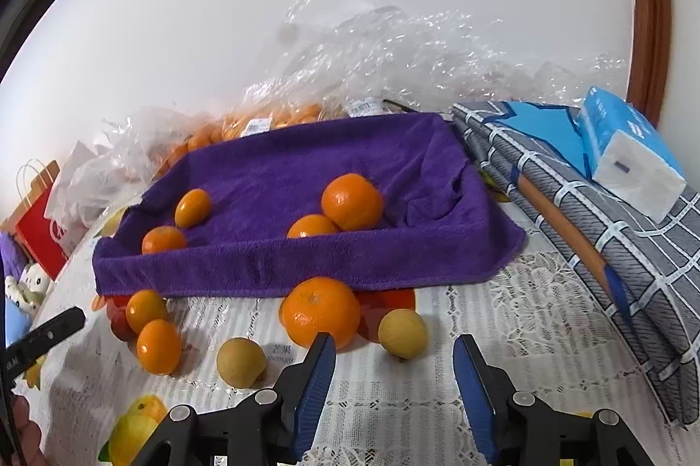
Query: Robot gripper fingers open to 5.6 cm: is the small yellow fruit @ x=402, y=332 too wide to fit between them? Write 1 for yes and 0 for no.
Result: 0
Query: Please state how far the small yellow fruit @ x=402, y=332 has to travel left/right, up/down and forward/back, in directions relative to the camera, to get to the purple towel @ x=442, y=231. Use centimetres. Round it.
Result: 2 cm right, 5 cm up and 2 cm forward
